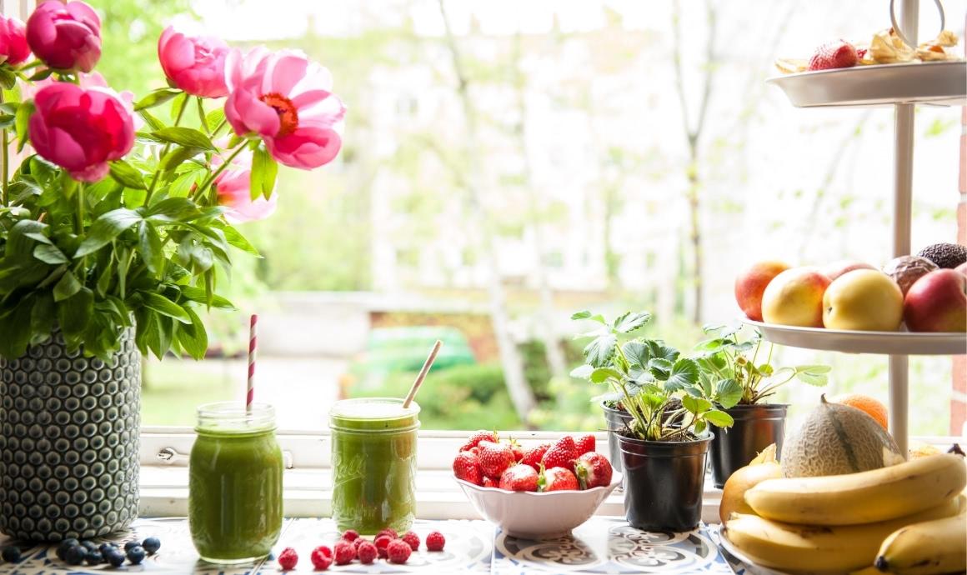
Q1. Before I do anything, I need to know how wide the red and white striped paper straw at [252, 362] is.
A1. 0.5 cm

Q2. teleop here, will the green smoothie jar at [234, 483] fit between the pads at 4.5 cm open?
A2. no

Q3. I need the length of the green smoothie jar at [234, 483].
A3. 13.2 cm

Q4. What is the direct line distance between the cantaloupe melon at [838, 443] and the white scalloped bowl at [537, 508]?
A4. 25.3 cm

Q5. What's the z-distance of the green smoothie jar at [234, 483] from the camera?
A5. 107.4 cm

